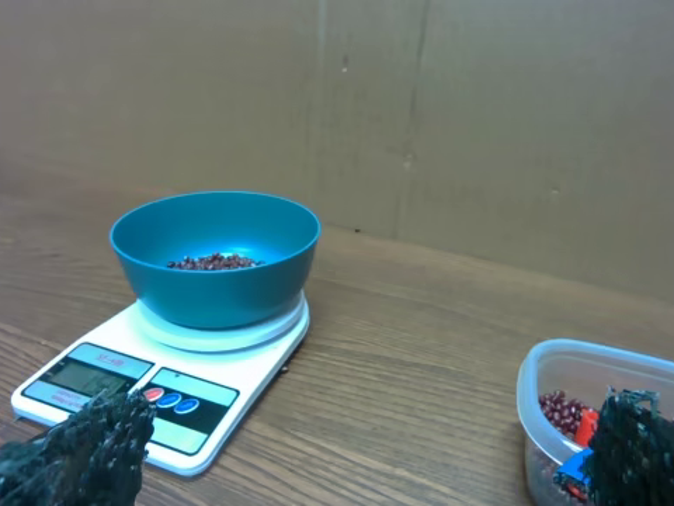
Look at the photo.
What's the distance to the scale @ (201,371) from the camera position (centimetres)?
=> 34 centimetres.
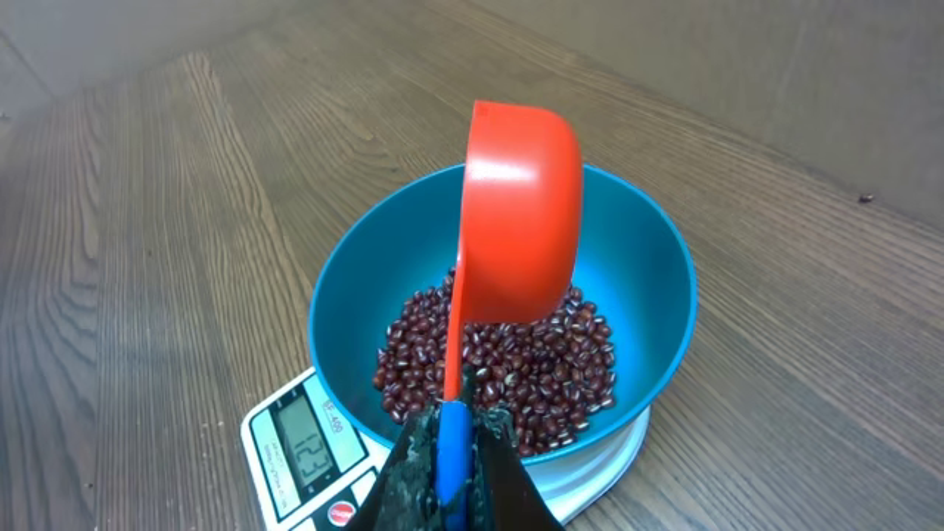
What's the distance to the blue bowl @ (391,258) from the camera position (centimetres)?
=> 27 centimetres.
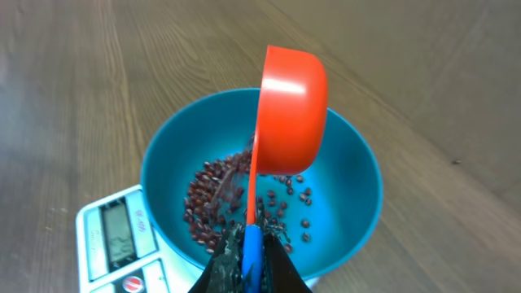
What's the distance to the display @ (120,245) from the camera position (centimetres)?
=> 22 centimetres.
